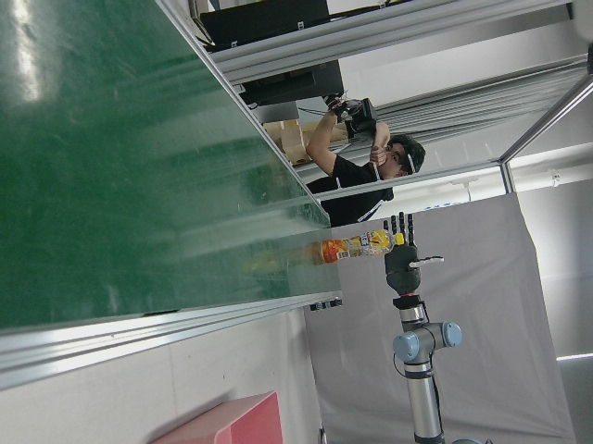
**Question:** Point [271, 321] vs point [397, 380]: is the first one nearer the camera? Answer yes or no.
**Answer:** yes

**Question:** Could you estimate how far point [496, 298] is from the camera? Roughly is fine.
**Answer:** 1.6 m

**Question:** Determine whether point [355, 280] is positioned at a distance of less than 0.9 m from the camera. Answer yes or no.
**Answer:** no

**Question:** Does the camera see point [56, 328] from a shorter distance than point [92, 426]? Answer yes or no.
**Answer:** yes

**Question:** Can you estimate how far point [271, 321] is from point [496, 298]? Roughly is fine.
**Answer:** 0.9 m

**Question:** What's the distance to point [179, 92] from the camera position? Roughly is fine.
**Answer:** 0.3 m

**Question:** Distance between point [92, 426] and point [397, 380] please
Roughly is fine.
**Answer:** 1.4 m

**Question:** Based on this photo, what's the distance between point [355, 280] and point [179, 92]? Roughly is fine.
**Answer:** 1.5 m

